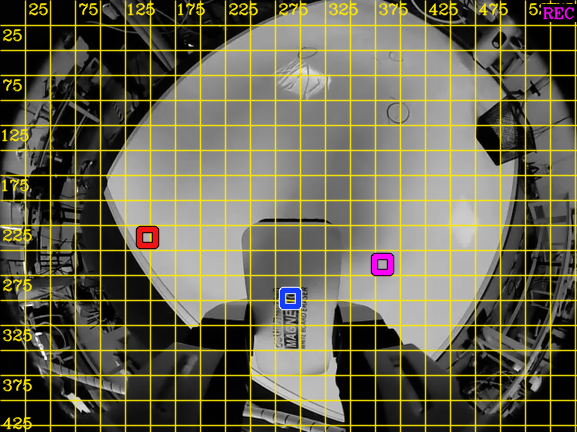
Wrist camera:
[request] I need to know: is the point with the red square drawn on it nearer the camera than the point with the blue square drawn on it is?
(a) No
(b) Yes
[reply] a
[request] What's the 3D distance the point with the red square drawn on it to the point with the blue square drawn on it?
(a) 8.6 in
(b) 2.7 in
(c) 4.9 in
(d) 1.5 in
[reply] a
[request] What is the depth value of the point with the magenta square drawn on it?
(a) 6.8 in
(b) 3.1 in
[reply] a
